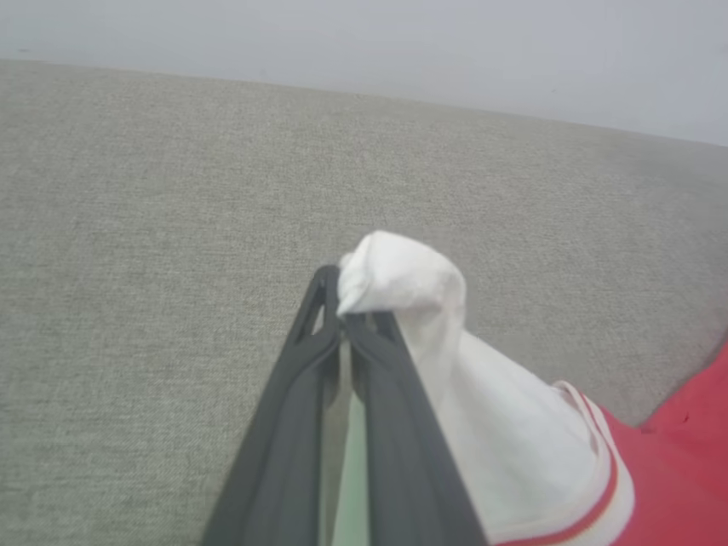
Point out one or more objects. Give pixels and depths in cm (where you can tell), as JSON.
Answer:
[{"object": "pale wall", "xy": [369, 12], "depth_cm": 46.7}, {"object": "white sleeve", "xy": [436, 354]}]

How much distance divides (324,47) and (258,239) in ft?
1.219

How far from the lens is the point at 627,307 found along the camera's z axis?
0.245 metres

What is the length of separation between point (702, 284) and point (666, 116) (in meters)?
0.505

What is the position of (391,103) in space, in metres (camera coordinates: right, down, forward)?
(0.024, -0.156, 0.372)

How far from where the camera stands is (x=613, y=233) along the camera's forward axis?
28.8 cm

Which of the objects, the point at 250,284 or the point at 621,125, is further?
the point at 621,125

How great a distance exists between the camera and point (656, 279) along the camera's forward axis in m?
0.265

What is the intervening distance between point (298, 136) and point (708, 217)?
0.337 meters

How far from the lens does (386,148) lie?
0.312 meters

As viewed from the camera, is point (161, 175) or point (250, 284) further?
point (161, 175)

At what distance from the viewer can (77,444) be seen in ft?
0.496

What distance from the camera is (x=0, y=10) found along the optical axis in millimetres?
425

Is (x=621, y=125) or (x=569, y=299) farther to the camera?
(x=621, y=125)

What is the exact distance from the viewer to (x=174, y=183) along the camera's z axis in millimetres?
245

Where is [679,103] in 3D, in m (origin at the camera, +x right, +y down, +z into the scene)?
(0.489, -0.262, 0.613)

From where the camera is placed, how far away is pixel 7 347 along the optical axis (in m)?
0.167

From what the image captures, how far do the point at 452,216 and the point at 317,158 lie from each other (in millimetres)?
101
